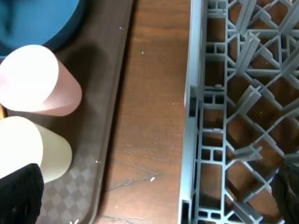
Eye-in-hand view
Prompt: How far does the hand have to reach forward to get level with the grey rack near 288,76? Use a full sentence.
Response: The grey rack near 288,76 lies ahead of the gripper tips, along the gripper axis, by 7.8 inches.

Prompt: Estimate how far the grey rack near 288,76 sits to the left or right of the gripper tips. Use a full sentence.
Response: In the left-right direction, the grey rack near 288,76 is displaced from the claw by 6.3 inches to the right.

